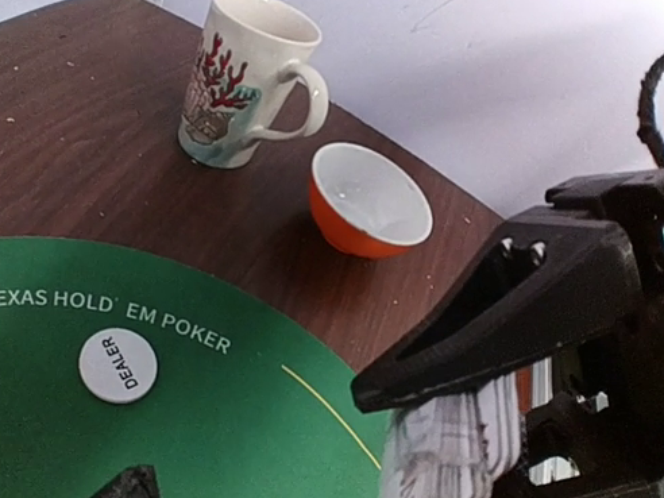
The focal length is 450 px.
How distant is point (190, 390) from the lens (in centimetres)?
25.4

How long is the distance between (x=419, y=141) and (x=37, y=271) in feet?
1.702

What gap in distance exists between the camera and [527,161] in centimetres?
59.3

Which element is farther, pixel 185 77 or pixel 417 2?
pixel 417 2

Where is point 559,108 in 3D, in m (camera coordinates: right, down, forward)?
(0.302, -0.187, 0.535)

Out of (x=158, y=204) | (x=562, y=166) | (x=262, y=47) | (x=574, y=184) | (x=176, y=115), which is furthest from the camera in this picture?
(x=562, y=166)

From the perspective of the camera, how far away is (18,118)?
0.315 m

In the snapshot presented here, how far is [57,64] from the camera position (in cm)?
38.1

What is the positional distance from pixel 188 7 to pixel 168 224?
45.8 cm

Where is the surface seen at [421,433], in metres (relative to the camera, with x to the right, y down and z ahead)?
(0.019, 0.039, 0.091)

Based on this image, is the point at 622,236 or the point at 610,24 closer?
the point at 622,236

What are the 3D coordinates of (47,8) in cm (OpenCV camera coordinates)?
(-34.8, -30.2, 43.4)

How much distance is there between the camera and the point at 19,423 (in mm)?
190

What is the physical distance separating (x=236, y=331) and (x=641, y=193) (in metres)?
0.254

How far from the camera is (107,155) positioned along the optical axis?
33.9 cm

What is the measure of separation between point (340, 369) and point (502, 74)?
0.439 m

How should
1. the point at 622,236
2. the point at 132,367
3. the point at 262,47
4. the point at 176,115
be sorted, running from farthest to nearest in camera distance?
the point at 176,115, the point at 262,47, the point at 132,367, the point at 622,236

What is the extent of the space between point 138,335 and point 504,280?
0.213 m

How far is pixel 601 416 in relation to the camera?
132 millimetres

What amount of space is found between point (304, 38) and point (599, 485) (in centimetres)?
35.5

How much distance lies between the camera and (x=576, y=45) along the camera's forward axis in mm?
481

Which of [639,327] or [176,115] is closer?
[639,327]

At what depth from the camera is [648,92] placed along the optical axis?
0.147 m
